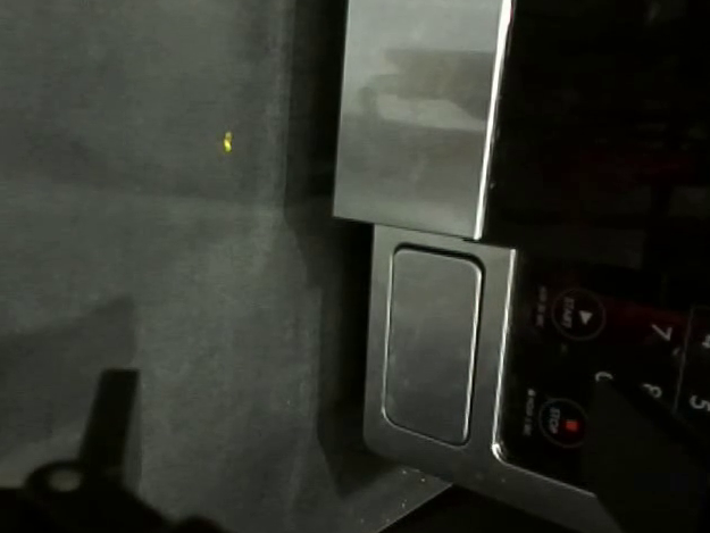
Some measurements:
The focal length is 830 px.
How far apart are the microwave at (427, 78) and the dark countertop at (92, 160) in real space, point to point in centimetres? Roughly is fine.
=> 10 cm
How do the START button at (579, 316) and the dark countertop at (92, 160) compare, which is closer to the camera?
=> The dark countertop
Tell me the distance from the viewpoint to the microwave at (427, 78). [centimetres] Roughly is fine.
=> 26 cm
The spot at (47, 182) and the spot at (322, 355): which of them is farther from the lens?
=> The spot at (322, 355)
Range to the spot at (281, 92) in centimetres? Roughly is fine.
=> 28 cm
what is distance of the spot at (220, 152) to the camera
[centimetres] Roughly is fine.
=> 27 cm
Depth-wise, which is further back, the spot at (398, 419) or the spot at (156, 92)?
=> The spot at (398, 419)
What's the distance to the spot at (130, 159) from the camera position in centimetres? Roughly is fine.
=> 24 cm
